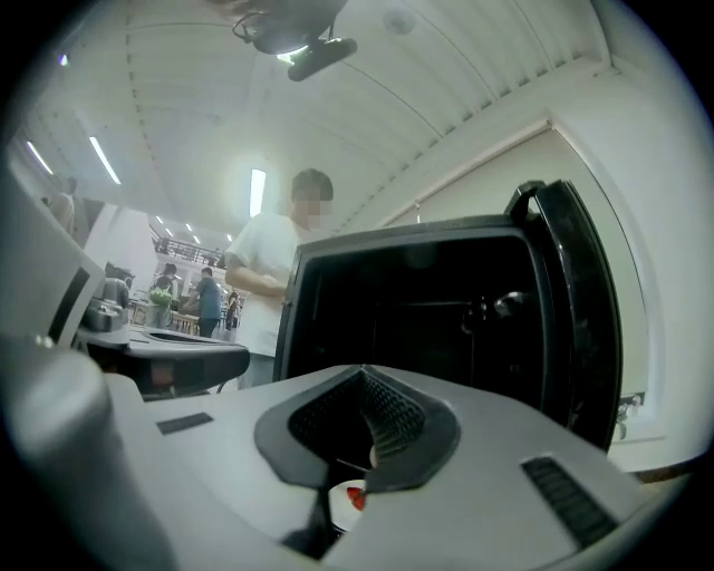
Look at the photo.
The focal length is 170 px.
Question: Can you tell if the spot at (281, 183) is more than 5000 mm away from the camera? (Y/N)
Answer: N

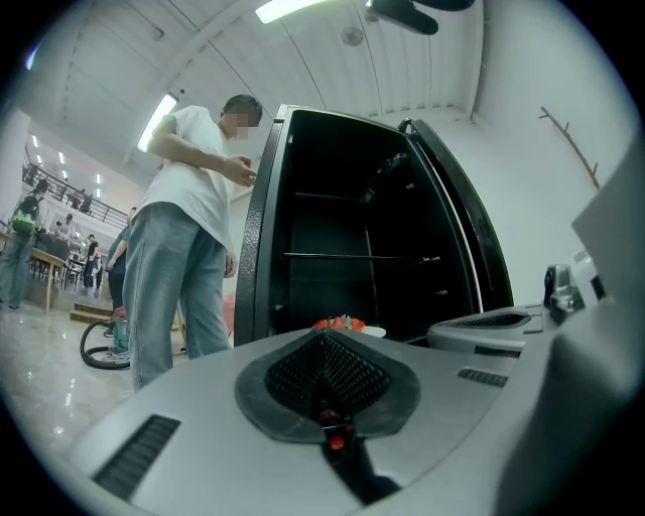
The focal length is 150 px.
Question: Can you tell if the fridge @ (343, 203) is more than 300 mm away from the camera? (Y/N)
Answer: Y

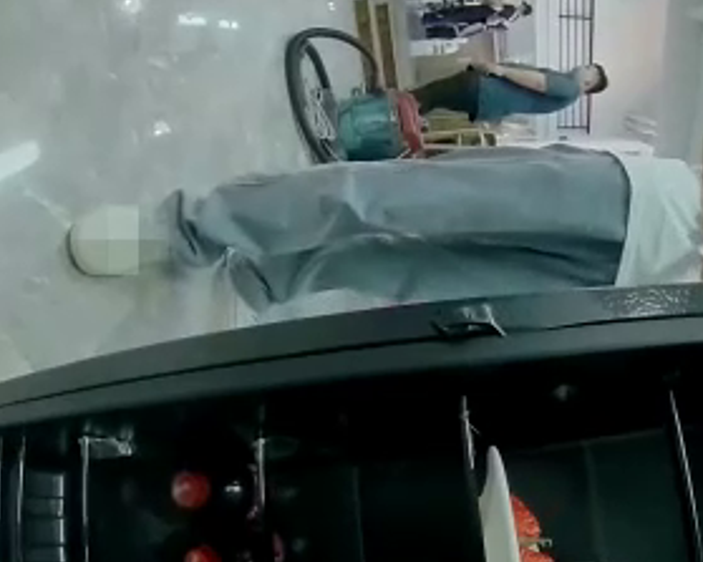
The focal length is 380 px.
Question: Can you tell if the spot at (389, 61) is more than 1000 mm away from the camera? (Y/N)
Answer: Y

